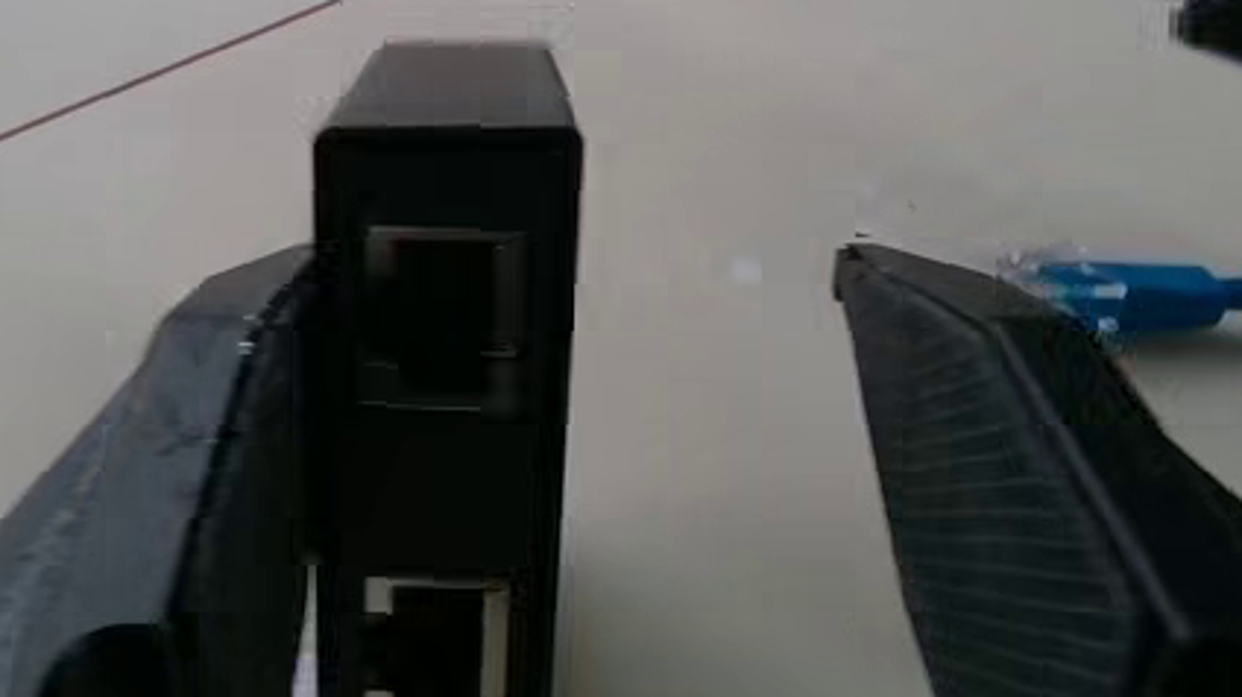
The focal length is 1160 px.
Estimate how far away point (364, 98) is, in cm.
9.7
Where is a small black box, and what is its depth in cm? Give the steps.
Position in the image: (452, 153)
Edges: (310, 420), (562, 423)
Size in pixels = √((562 - 310)² + (423 - 420)²) = 252 px
Actual size ≈ 2.0 cm
Depth = focal length × actual size / size in pixels = 1160 × 2.0 / 252 = 9.2 cm
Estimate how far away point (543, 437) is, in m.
0.091
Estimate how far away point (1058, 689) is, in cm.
6.4
